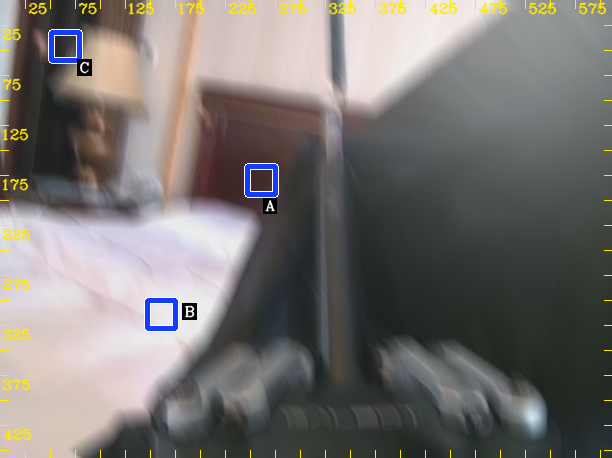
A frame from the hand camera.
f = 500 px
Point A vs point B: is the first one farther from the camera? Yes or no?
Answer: yes
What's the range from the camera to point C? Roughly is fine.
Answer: 3.3 meters
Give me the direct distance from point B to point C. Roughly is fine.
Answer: 3.0 meters
